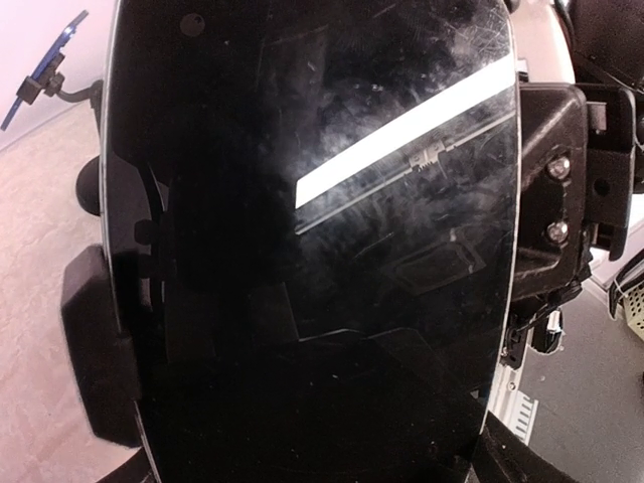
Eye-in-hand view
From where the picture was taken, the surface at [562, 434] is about 345 mm away.
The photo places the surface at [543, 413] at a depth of 361 mm.
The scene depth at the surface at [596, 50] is 108 mm.
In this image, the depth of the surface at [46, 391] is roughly 245 mm.
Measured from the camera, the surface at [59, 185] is 382 mm away.
